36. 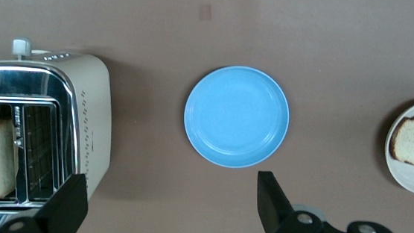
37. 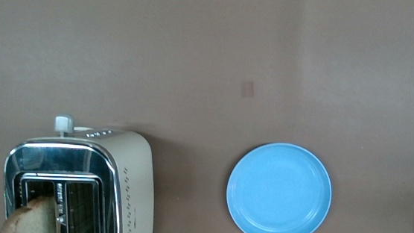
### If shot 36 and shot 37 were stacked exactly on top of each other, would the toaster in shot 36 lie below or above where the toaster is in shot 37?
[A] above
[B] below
A

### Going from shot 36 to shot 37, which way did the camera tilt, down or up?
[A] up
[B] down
A

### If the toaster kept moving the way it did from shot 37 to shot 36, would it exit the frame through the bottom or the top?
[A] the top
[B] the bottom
A

